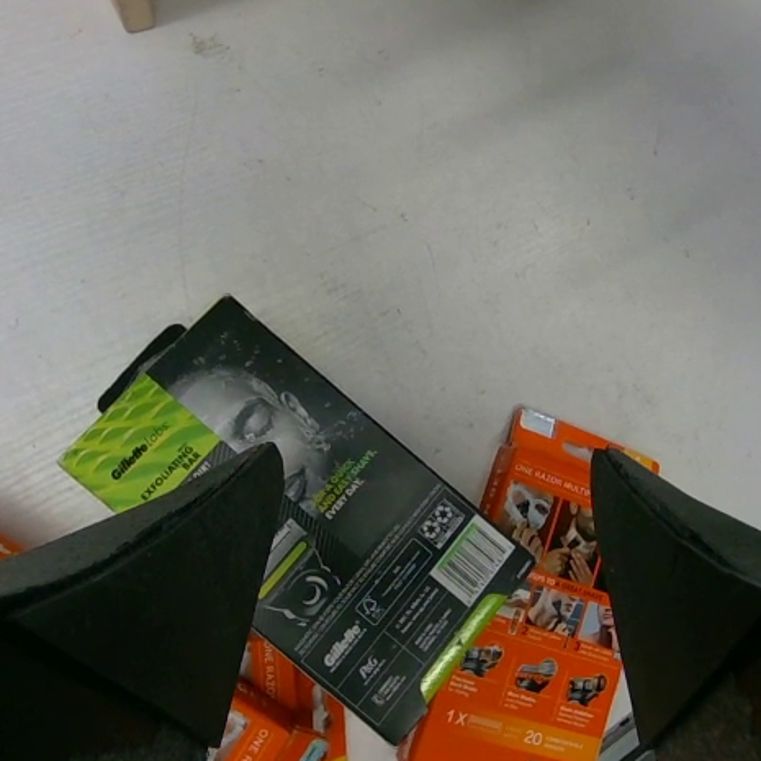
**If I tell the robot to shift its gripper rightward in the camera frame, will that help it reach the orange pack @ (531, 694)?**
yes

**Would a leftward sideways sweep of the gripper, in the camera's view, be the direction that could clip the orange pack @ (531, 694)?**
no

